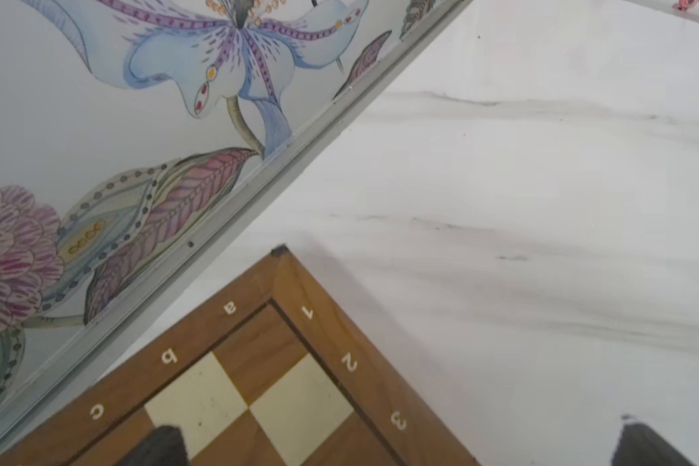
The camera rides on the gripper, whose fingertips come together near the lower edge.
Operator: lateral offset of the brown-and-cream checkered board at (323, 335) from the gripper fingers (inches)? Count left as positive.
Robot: 1.2
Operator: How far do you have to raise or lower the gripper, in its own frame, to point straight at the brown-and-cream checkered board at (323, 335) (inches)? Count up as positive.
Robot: -1.2
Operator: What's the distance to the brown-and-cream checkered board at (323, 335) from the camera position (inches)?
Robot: 6.6
